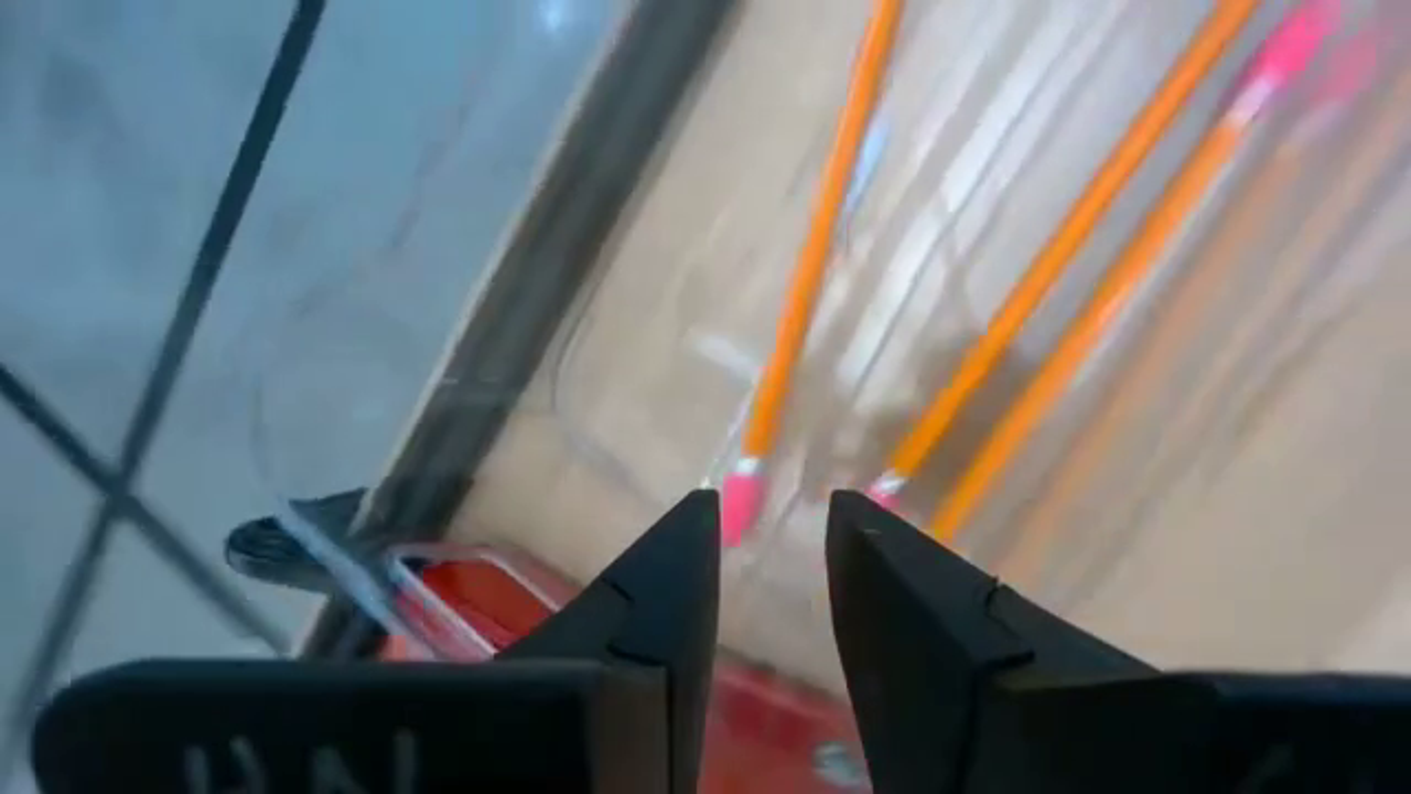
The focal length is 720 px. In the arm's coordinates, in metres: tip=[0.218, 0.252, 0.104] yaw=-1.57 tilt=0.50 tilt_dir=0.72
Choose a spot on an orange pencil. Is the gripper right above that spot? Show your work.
Orange pencil: at (741, 488)
Spot straight below the gripper: (875, 474)
Offset right in the picture: about -0.043 m
Offset up in the picture: about -0.006 m
Picture right, in the arm's axes = (cos(yaw), sin(yaw)) = (cos(-1.57), sin(-1.57)) = (0.001, -1.000)
Picture up, in the arm's axes = (-sin(yaw), cos(yaw)) = (1.000, 0.001)
Move = offset right * picture right + offset up * picture up = -0.043 * (0.001, -1.000) + (-0.006) * (1.000, 0.001) = (-0.006, 0.043) m
Target = tip + move = (0.218, 0.252) + (-0.006, 0.043) = (0.212, 0.295) m
Distance to move = sqrt((-0.006)^2 + 0.043^2) = 0.043 m
Lined up (within 0.02 m)? 0.043 >= 0.02, so no
